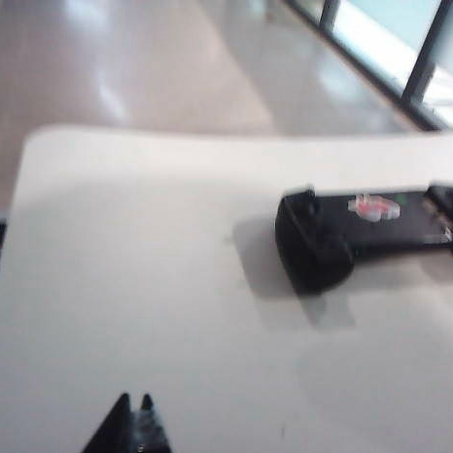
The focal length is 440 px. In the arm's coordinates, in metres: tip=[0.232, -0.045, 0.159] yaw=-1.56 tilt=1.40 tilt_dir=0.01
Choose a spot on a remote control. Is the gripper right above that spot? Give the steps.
Remote control: at (373, 227)
Where the gripper would land: below the image
Gap right in the image ≈ 0.200 m
Gap up in the image ≈ 0.288 m
Image right, in the arm's axes = (cos(yaw), sin(yaw)) = (cos(-1.56), sin(-1.56)) = (0.011, -1.000)
Image up, in the arm's axes = (-sin(yaw), cos(yaw)) = (1.000, 0.011)
Move = gap right × image right + gap up × image up = 0.200 × (0.011, -1.000) + 0.288 × (1.000, 0.011) = (0.290, -0.197) m
Target = tip + move = (0.232, -0.045) + (0.290, -0.197) = (0.522, -0.242) m
Distance to move = √(0.290² + (-0.197)²) = 0.351 m
Lined up (within 0.02 m)? 0.351 ≥ 0.02, so no
